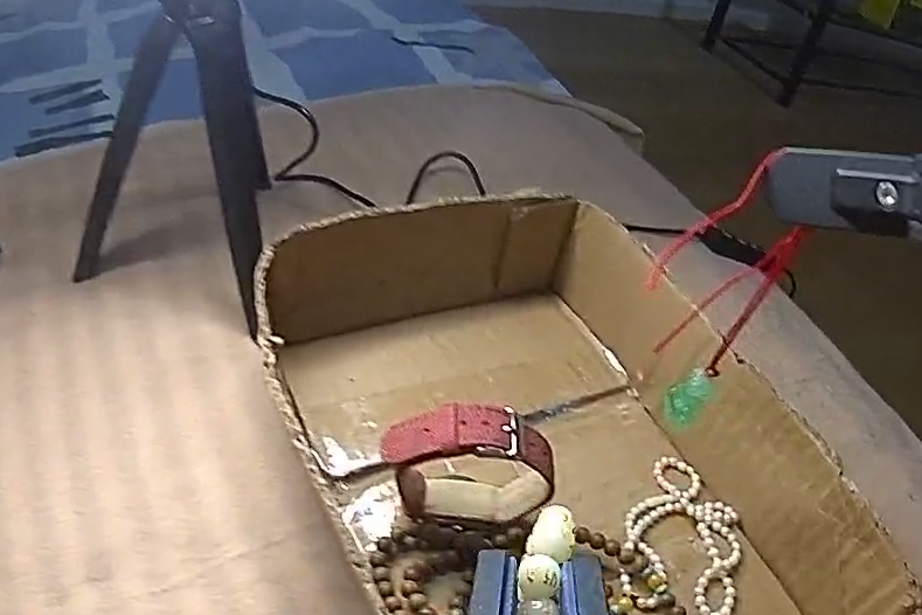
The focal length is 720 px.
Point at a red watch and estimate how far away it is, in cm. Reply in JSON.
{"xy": [443, 432], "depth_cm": 24.3}
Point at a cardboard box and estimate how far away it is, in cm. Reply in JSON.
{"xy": [520, 299], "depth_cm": 37.8}
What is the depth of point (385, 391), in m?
0.314
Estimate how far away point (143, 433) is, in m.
0.277
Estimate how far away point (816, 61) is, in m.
1.965
